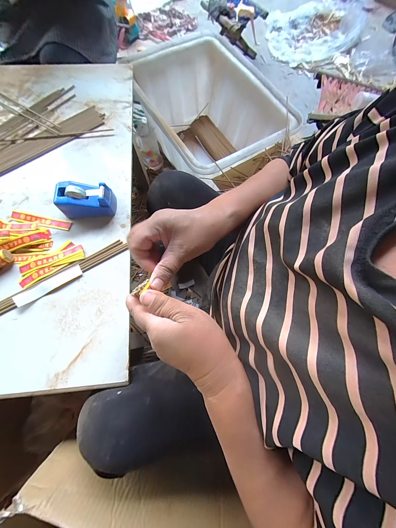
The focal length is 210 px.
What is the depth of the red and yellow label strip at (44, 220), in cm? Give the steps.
Endpoints: (11, 214), (71, 227)
Actual size ~ 12.4 cm
Size in the image = sqrt((71 - 11)**2 + (227 - 214)**2) = 61 px
Depth = focal length * actual size / size in the image = 210 * 12.4 / 61 = 42.7 cm
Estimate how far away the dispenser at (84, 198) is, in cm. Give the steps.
Endpoints: (53, 200), (116, 200)
Actual size ~ 12.7 cm
Size in the image = 116 - 53 = 63 px
Depth = focal length * actual size / size in the image = 210 * 12.7 / 63 = 42.3 cm
